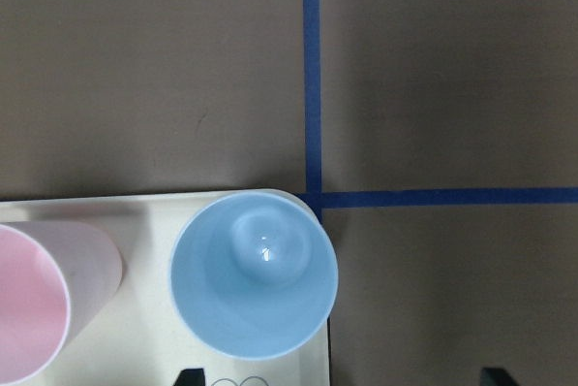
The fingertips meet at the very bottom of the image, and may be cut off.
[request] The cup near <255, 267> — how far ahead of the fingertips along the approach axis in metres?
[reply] Around 0.126 m.
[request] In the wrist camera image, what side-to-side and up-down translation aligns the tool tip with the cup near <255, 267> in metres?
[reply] Left: 0.050 m and up: 0.011 m.
